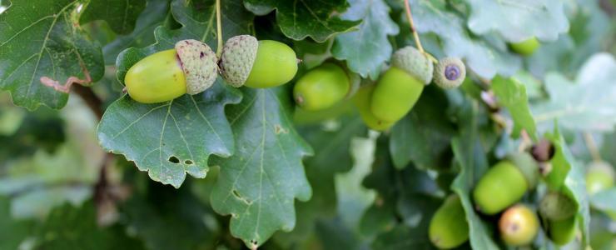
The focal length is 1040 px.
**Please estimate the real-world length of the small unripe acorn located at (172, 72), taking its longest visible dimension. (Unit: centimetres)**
3 centimeters

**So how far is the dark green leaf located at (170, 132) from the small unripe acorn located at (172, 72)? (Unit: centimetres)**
3 centimeters

